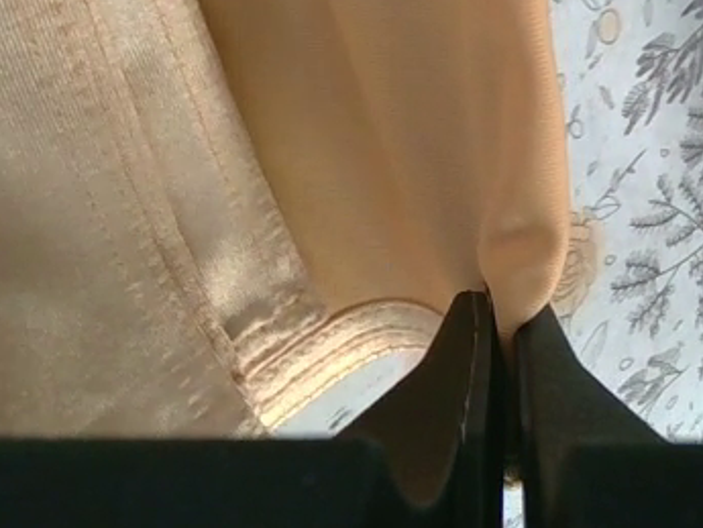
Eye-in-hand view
From the viewpoint of this photo, point [164, 264] is 14.9 centimetres away.
From the viewpoint of this photo, point [687, 376] is 28.5 centimetres away.
From the viewpoint of this photo, point [327, 378] is 16.5 centimetres away.
From the viewpoint of this photo, point [296, 404] is 16.8 centimetres away.
From the viewpoint of this photo, point [147, 15] is 13.5 centimetres away.
From the viewpoint of this photo, point [655, 5] is 22.8 centimetres away.
From the viewpoint of this photo, point [229, 219] is 15.1 centimetres away.
